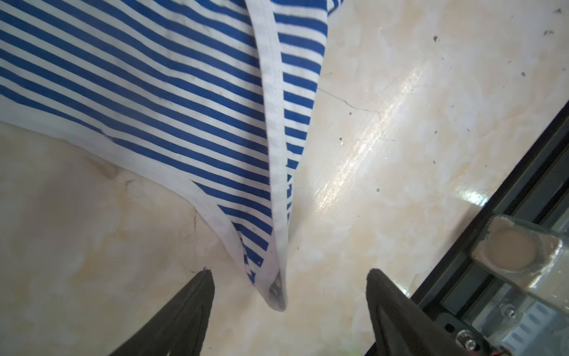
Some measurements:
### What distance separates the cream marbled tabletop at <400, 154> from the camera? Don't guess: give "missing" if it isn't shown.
15.0 centimetres

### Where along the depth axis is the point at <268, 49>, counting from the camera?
12.5 centimetres

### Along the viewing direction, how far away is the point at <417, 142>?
15.0 centimetres

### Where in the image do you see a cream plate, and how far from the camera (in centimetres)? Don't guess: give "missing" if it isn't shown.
missing

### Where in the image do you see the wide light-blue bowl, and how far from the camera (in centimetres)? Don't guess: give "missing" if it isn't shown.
missing

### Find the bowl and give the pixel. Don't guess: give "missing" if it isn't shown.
missing

